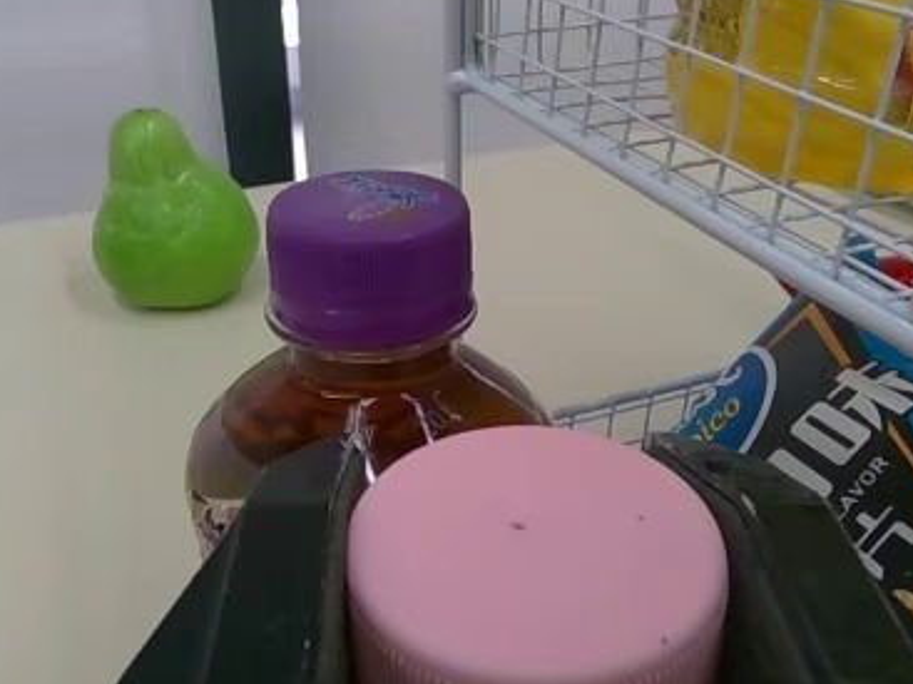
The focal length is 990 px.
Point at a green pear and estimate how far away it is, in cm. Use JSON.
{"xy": [175, 215], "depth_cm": 42.3}
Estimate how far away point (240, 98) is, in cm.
69.1
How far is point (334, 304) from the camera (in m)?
0.133
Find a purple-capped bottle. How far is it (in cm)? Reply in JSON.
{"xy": [371, 262], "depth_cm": 13.0}
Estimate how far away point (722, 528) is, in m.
0.080
